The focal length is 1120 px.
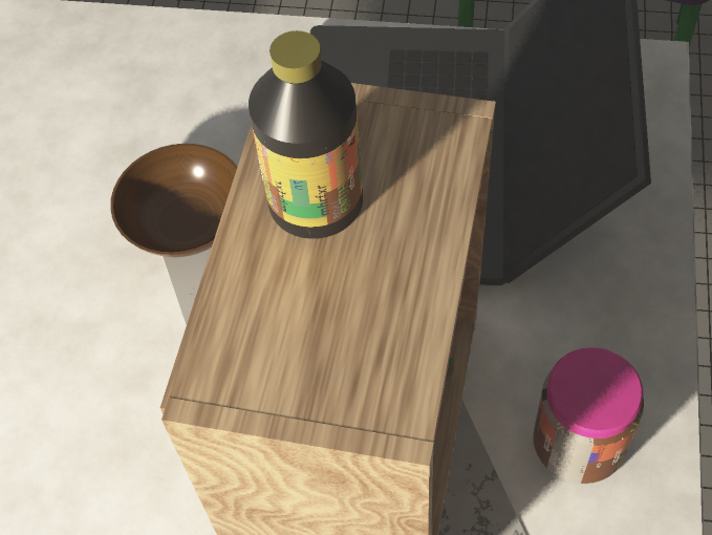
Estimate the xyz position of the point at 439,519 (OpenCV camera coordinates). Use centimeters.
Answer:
(7.4, 22.4, 99.4)

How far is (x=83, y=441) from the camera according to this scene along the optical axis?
107.1cm

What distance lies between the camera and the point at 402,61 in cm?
128.1

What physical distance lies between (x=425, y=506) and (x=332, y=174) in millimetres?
230

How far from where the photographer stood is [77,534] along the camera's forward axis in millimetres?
1023

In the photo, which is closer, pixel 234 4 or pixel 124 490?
pixel 124 490

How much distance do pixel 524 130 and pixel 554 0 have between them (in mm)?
153

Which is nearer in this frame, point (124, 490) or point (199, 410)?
point (199, 410)

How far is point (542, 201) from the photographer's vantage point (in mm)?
1103

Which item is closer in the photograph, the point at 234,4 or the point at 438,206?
the point at 438,206

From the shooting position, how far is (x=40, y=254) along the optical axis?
3.887 ft

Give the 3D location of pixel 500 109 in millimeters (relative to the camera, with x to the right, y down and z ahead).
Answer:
(160, -175, 1239)

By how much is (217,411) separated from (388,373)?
0.11 meters

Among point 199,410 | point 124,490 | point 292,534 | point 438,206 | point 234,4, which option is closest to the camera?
point 199,410

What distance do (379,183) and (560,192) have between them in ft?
1.08

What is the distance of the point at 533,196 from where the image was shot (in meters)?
1.12

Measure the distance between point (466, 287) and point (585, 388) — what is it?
0.16 meters

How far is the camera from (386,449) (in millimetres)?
695

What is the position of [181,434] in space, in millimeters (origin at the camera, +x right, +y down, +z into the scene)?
(-113, 108, 729)

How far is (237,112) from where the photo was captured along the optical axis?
50.10 inches

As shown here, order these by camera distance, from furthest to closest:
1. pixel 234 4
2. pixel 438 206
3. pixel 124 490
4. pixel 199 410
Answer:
pixel 234 4 → pixel 124 490 → pixel 438 206 → pixel 199 410

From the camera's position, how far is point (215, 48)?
1325 mm

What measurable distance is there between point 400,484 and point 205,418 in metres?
0.13
